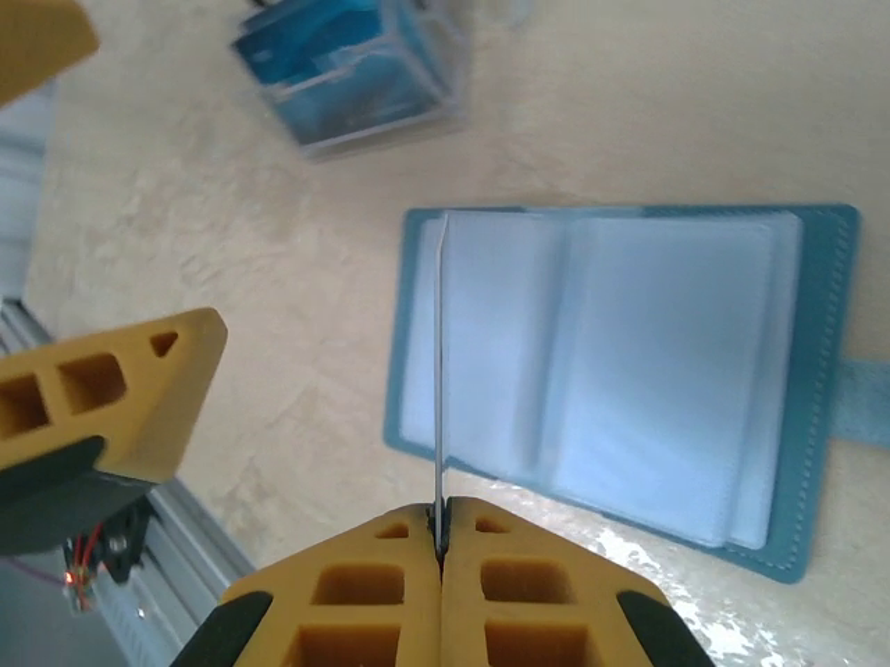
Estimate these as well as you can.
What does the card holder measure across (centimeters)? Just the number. 10.2
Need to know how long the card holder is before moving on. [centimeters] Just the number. 16.0
